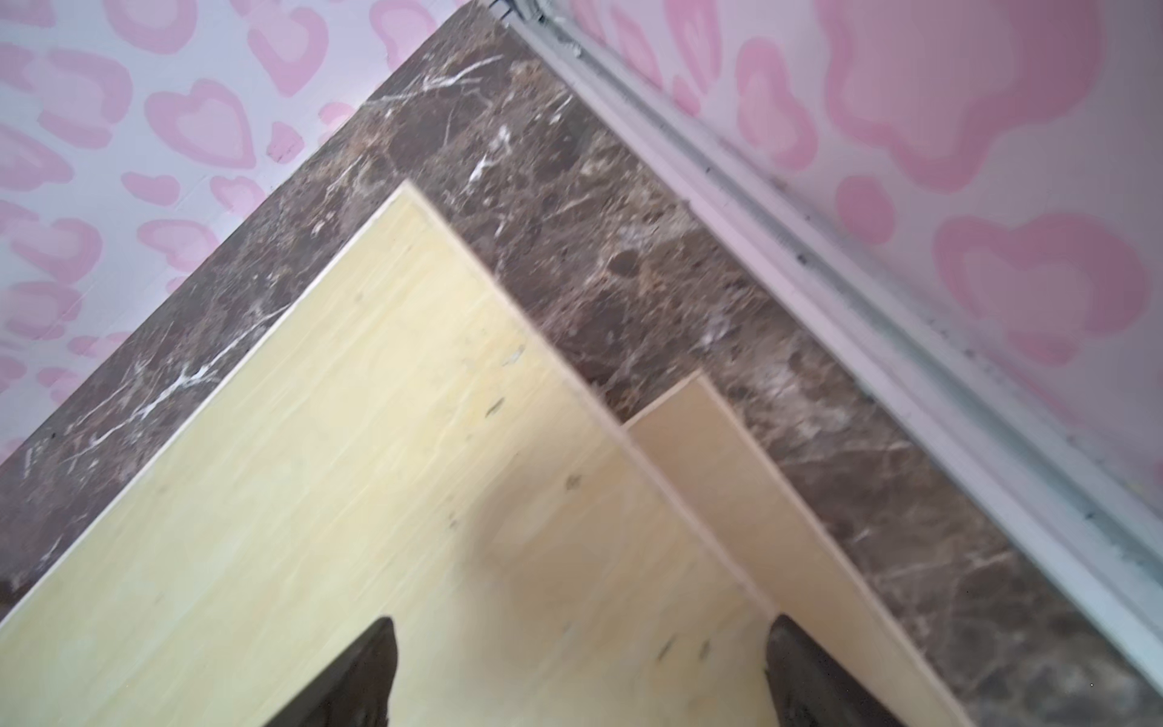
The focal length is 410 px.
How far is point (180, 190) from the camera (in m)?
0.387
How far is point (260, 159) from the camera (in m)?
0.399
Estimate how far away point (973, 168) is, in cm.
13.8
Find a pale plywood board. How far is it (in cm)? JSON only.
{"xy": [688, 432], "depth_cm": 15.9}
